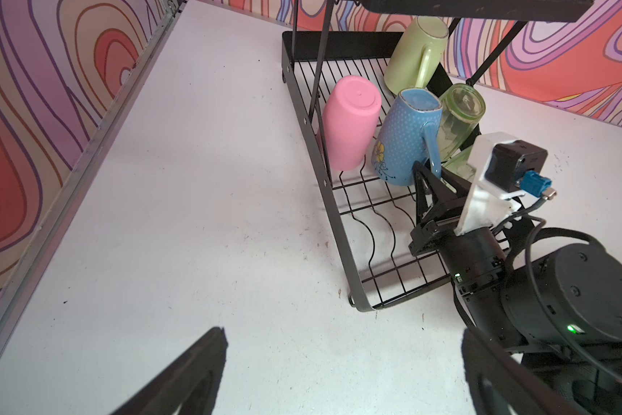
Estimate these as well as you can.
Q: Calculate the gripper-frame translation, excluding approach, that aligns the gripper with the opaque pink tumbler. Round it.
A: Right: 0.01 m; up: 0.05 m
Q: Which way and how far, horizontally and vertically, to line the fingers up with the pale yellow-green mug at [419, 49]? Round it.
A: Right: 0.13 m; up: 0.12 m
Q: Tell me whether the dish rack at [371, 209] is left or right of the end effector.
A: Right
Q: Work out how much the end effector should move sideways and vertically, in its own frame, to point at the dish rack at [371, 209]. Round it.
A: Right: 0.05 m; down: 0.08 m
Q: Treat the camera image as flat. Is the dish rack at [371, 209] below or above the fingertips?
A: Above
